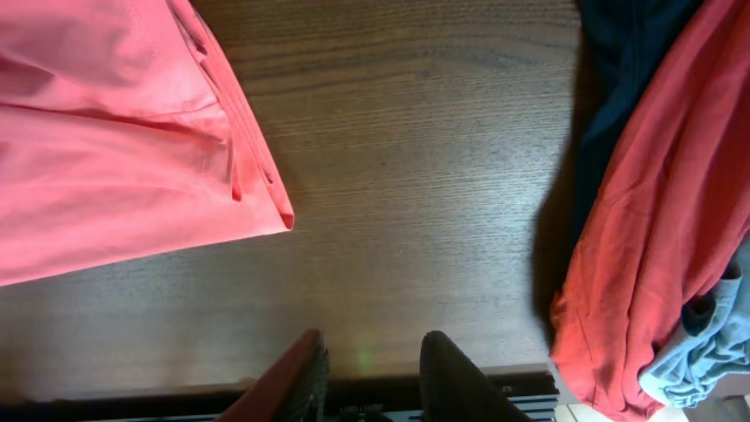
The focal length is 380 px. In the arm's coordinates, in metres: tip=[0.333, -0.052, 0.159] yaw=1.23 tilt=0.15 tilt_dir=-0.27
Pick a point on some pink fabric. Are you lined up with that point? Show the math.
Pink fabric: pixel (138, 175)
Spot straight below the gripper: (370, 116)
Offset right in the picture ≈ -0.155 m
Offset up in the picture ≈ -0.038 m
Picture right, in the arm's axes = (cos(yaw), sin(yaw)) = (cos(1.23), sin(1.23)) = (0.334, 0.942)
Picture up, in the arm's axes = (-sin(yaw), cos(yaw)) = (-0.942, 0.334)
Move = offset right × picture right + offset up × picture up = -0.155 × (0.334, 0.942) + (-0.038) × (-0.942, 0.334) = (-0.016, -0.159) m
Goal = tip + move = (0.333, -0.052) + (-0.016, -0.159) = (0.317, -0.211) m
Length of the move = √((-0.016)² + (-0.159)²) = 0.160 m
Lined up (within 0.02 m)? 0.160 ≥ 0.02, so no
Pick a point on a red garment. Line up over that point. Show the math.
Red garment: pixel (668, 224)
Spot straight below the gripper: (370, 116)
Offset right in the picture ≈ 0.178 m
Offset up in the picture ≈ -0.049 m
Picture right, in the arm's axes = (cos(yaw), sin(yaw)) = (cos(1.23), sin(1.23)) = (0.334, 0.942)
Picture up, in the arm's axes = (-sin(yaw), cos(yaw)) = (-0.942, 0.334)
Move = offset right × picture right + offset up × picture up = 0.178 × (0.334, 0.942) + (-0.049) × (-0.942, 0.334) = (0.106, 0.151) m
Goal = tip + move = (0.333, -0.052) + (0.106, 0.151) = (0.439, 0.099) m
Length of the move = √(0.106² + 0.151²) = 0.184 m
Lined up before the move (within 0.02 m)? 0.184 ≥ 0.02, so no
